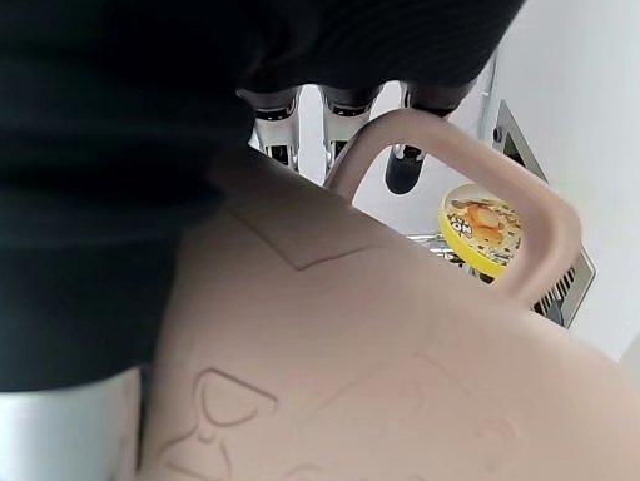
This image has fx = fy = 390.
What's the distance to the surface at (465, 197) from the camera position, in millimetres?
637 mm
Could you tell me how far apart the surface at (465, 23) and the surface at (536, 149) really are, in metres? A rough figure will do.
0.51 m
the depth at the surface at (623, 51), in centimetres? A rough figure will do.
34 cm
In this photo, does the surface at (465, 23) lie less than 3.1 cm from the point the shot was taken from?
no
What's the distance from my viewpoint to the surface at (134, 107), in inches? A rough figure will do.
2 in
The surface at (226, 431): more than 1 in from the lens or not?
yes
